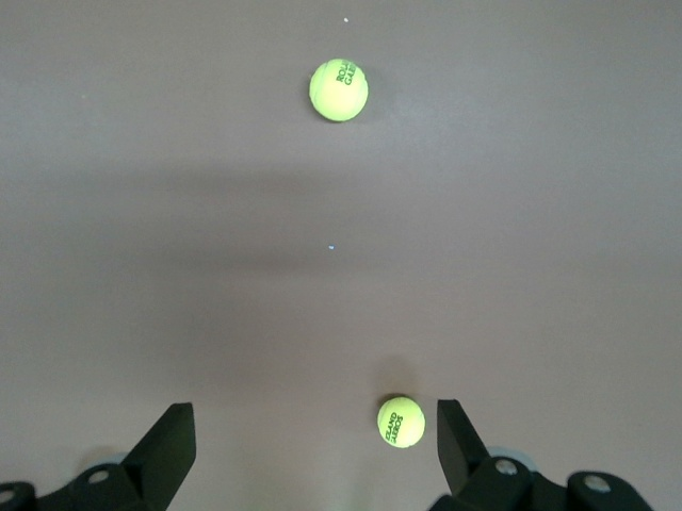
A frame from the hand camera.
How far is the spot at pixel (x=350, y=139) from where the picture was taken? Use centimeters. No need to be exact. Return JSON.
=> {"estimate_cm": 53}
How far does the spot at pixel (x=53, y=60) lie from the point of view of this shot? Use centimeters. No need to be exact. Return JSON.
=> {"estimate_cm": 50}
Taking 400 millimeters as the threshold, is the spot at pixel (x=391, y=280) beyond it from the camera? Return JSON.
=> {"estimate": true}
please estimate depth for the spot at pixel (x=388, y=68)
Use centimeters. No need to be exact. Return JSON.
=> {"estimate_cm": 51}
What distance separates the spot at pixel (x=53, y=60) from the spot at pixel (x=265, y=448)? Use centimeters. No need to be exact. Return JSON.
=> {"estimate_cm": 61}
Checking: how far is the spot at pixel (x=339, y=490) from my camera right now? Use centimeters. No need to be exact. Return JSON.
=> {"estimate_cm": 67}
